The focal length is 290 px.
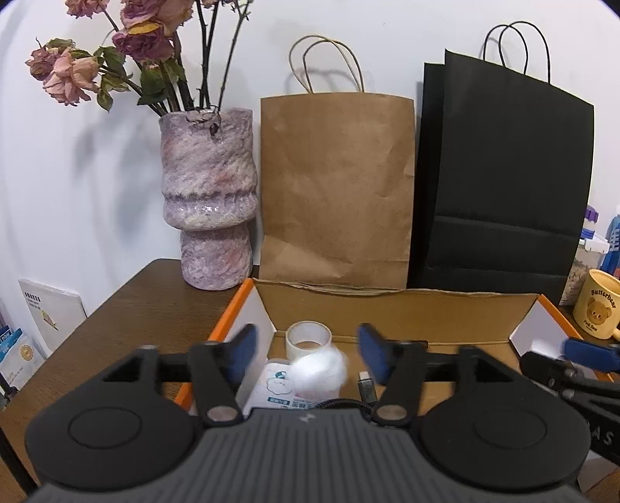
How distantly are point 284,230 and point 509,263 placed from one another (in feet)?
1.04

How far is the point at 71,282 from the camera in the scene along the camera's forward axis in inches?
23.45

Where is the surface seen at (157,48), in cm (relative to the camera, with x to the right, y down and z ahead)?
(-15.0, -20.8, 20.1)

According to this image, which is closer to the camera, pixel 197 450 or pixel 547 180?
pixel 197 450

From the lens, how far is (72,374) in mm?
216

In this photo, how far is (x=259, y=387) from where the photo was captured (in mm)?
192

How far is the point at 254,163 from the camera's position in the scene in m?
0.37

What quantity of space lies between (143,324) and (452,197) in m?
0.40

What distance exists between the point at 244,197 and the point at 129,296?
0.23 m

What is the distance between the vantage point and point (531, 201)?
0.28 meters

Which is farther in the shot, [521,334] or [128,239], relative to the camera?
[128,239]

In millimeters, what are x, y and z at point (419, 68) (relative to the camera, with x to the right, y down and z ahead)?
(162, -277, 332)

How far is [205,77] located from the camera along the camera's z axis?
260 mm

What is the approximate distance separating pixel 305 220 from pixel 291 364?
8.44 inches

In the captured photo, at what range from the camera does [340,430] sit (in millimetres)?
54

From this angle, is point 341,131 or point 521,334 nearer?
point 521,334

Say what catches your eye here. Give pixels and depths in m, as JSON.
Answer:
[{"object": "white packet", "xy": [277, 387], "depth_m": 0.191}, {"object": "tape roll", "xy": [309, 339], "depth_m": 0.284}, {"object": "white cap", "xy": [319, 373], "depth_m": 0.207}, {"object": "cardboard box", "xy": [403, 310], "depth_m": 0.280}]

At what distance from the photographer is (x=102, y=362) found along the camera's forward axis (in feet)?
0.80
